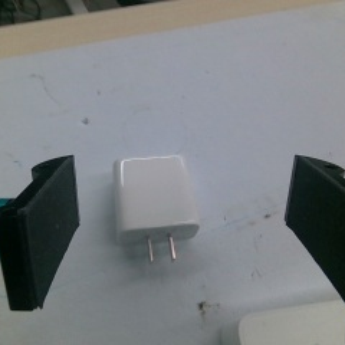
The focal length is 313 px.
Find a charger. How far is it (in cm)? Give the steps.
Position in the image: (155, 198)
Edges: (152, 157), (158, 241)
Size in the image = sqrt((158 - 152)**2 + (241 - 157)**2) = 84 px
Real size ~ 5.2 cm
Depth = focal length * real size / size in the image = 313 * 5.2 / 84 = 19.4 cm
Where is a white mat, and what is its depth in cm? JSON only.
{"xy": [252, 108], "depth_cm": 26.4}
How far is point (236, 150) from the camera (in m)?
0.24
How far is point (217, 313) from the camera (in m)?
0.18
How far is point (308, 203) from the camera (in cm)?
9.8
